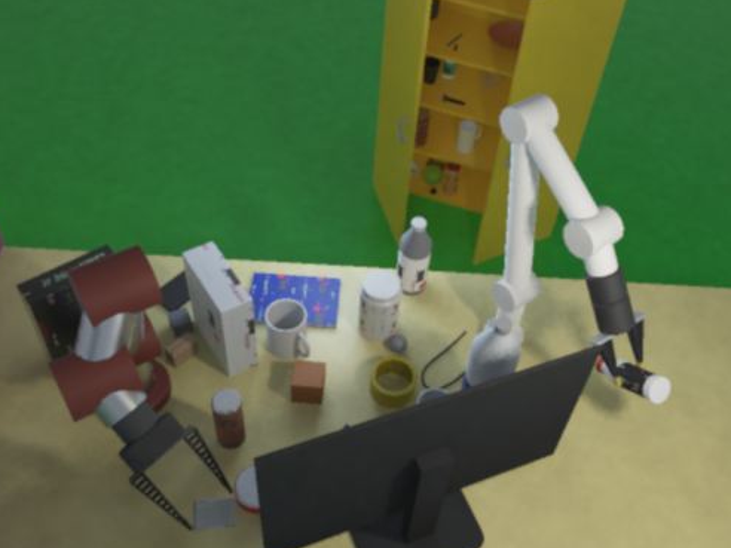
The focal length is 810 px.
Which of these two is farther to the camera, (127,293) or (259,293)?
(259,293)

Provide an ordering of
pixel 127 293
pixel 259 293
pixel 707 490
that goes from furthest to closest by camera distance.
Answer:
pixel 259 293, pixel 707 490, pixel 127 293

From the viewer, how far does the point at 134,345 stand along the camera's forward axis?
1415mm

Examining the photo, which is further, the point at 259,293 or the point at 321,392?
the point at 259,293

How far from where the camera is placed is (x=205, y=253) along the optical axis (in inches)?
62.05

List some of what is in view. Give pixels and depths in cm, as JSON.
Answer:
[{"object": "monitor", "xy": [416, 470], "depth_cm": 124.3}, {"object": "box", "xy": [222, 308], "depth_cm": 149.1}, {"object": "jar", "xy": [379, 305], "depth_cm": 162.2}]

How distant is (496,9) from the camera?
2.651 metres

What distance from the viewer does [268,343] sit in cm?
167.8

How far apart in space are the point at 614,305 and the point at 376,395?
0.511 metres

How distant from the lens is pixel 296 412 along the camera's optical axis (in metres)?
1.601

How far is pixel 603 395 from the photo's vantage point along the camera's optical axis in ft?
5.433

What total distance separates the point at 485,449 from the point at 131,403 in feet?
1.830

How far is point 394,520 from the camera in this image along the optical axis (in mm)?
1452

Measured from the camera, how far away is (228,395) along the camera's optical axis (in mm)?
1463

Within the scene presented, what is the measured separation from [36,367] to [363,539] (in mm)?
733

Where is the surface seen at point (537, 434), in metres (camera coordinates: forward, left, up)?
(1.358, -0.290, -0.271)

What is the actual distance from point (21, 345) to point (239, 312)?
0.489 metres

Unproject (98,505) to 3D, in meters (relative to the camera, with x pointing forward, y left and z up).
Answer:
(1.461, 0.467, -0.408)
